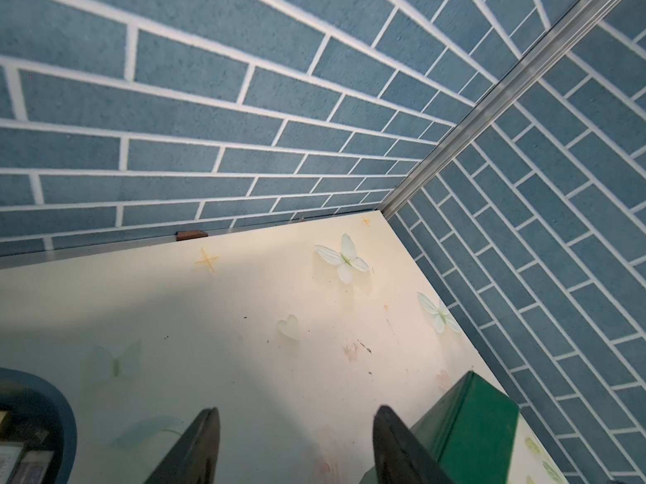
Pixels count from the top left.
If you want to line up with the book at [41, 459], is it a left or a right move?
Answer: Left.
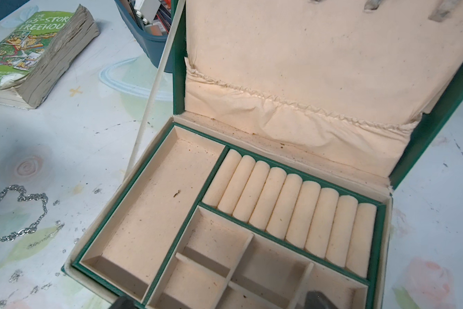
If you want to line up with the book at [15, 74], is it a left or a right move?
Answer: Left.
